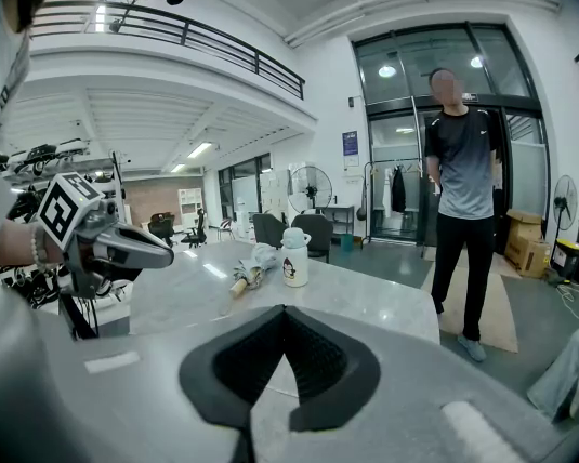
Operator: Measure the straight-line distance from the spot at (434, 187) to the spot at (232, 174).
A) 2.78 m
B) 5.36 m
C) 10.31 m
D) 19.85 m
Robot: B)
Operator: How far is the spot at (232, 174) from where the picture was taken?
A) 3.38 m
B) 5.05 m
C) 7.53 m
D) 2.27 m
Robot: B)
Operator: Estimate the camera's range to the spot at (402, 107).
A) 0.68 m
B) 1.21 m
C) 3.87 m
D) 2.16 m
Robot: D)
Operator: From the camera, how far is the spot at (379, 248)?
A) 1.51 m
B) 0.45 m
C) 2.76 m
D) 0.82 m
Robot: C)
